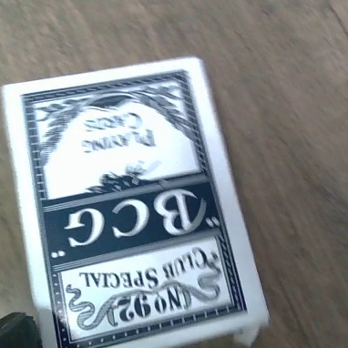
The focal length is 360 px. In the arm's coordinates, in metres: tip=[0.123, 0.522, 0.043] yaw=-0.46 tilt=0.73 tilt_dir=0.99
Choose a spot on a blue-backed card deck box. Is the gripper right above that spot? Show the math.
Blue-backed card deck box: at (129, 216)
Where the gripper would land: (199, 333)
Offset right in the image: about -0.021 m
Offset up in the image: about 0.033 m
Image right, in the arm's axes = (cos(yaw), sin(yaw)) = (cos(-0.46), sin(-0.46)) = (0.896, -0.444)
Image up, in the arm's axes = (-sin(yaw), cos(yaw)) = (0.444, 0.896)
Move = offset right * image right + offset up * image up = -0.021 * (0.896, -0.444) + 0.033 * (0.444, 0.896) = (-0.004, 0.039) m
New position = tip + move = (0.123, 0.522) + (-0.004, 0.039) = (0.119, 0.561) m
Distance to move = sqrt((-0.004)^2 + 0.039^2) = 0.039 m
Lined up (within 0.02 m)? 0.039 >= 0.02, so no
